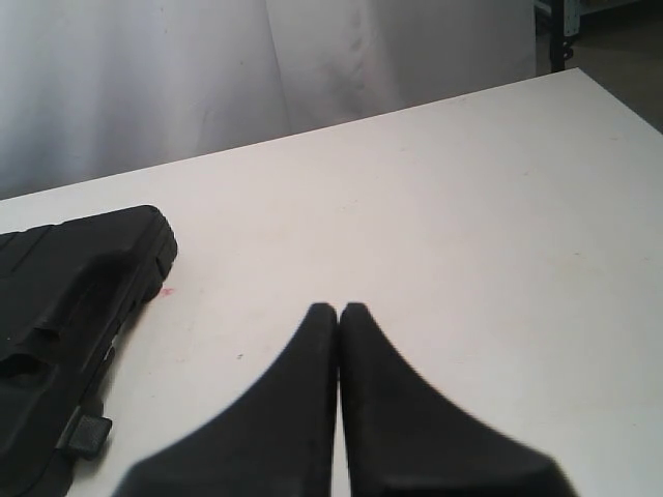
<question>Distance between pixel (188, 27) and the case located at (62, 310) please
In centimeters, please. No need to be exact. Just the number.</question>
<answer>48</answer>
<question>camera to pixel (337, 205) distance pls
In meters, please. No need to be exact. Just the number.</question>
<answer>0.53</answer>
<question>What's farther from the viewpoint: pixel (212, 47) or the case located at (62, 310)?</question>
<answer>pixel (212, 47)</answer>
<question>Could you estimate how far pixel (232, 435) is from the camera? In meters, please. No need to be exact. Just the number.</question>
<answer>0.06</answer>
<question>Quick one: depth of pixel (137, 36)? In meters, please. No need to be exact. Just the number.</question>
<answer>0.73</answer>
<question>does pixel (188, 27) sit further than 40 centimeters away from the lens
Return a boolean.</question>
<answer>true</answer>
